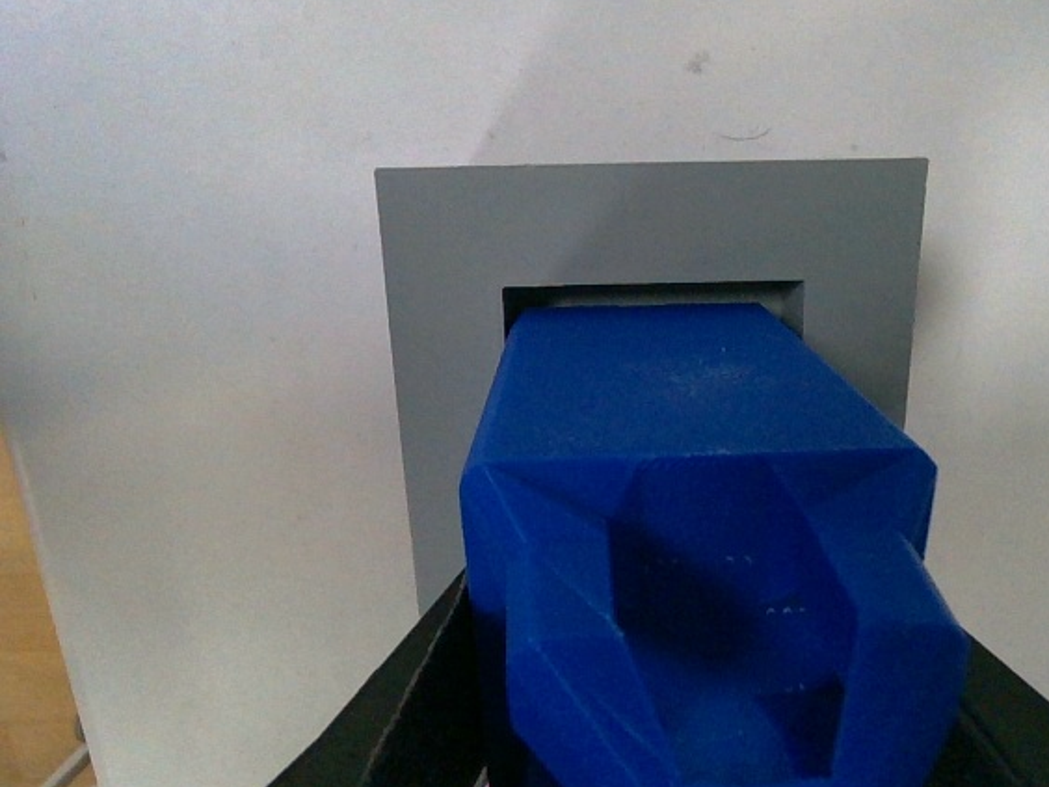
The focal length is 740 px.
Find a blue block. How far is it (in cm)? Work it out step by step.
Pixel: (726, 648)
Edge pixels: (469, 573), (925, 573)
Apparent span = 925 - 469 = 456 px
Real span ≈ 4.5 cm
Depth = focal length * real span / apparent span = 740 * 4.5 / 456 = 7.3 cm
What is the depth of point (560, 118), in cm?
19.6
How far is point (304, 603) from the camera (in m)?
0.222
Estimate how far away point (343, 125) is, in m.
0.195
